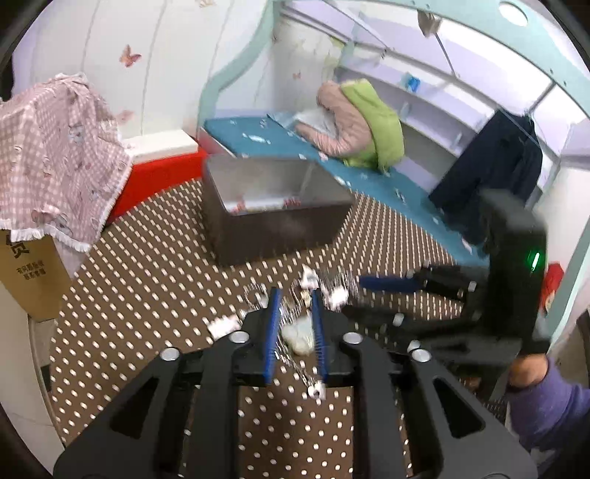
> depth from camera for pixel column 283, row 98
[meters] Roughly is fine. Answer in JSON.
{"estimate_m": 1.53}
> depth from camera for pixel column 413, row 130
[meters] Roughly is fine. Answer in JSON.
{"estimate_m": 1.39}
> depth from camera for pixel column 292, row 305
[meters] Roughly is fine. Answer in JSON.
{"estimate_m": 0.20}
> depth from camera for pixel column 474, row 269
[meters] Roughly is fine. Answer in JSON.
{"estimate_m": 0.16}
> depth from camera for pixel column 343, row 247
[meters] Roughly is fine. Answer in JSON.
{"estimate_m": 0.28}
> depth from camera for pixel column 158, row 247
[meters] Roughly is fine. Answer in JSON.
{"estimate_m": 0.20}
